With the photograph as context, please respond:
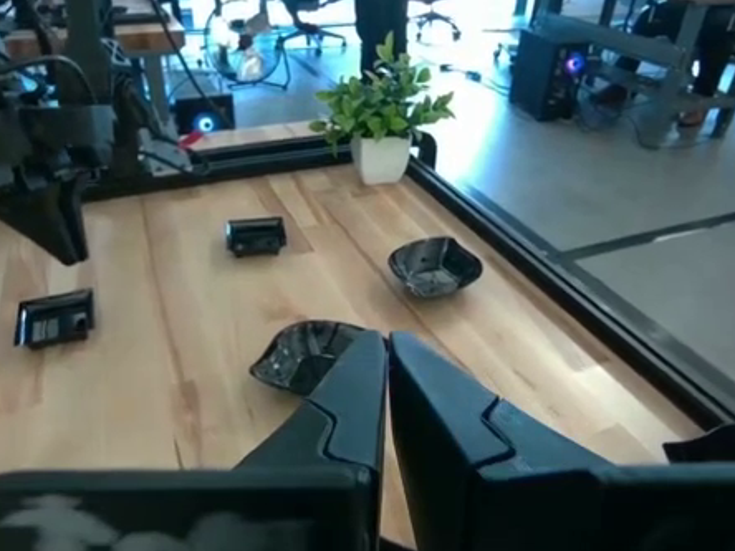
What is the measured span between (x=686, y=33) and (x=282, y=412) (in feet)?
11.14

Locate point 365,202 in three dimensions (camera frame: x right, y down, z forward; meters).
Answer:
(-0.004, -0.092, 0.676)

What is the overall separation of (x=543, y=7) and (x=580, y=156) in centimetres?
128.1

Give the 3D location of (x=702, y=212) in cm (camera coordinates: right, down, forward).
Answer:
(157.5, -29.7, 257.0)

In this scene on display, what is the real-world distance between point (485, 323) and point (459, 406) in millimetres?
430

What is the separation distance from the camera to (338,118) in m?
0.65

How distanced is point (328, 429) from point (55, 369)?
43.3cm

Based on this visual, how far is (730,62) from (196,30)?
135.53 inches

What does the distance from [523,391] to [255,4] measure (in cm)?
419.7

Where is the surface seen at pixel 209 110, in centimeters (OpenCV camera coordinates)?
(-65.1, -68.2, 218.1)

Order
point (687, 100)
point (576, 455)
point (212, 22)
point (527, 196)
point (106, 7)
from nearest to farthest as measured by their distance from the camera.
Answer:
point (576, 455) → point (106, 7) → point (527, 196) → point (687, 100) → point (212, 22)

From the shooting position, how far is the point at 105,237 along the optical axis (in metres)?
0.59

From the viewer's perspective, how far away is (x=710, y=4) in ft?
9.35

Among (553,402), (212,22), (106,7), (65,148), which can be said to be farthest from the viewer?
(212,22)

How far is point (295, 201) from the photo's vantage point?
0.67 m

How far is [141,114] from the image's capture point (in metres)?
0.63

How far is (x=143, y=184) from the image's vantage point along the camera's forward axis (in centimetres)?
67.0

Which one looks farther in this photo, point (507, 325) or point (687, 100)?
point (687, 100)

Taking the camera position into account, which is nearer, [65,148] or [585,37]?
[65,148]

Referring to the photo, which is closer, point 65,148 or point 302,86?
point 65,148

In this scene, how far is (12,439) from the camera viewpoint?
14.37 inches

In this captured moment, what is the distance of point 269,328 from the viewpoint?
0.47 m

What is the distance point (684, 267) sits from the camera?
217.7 cm
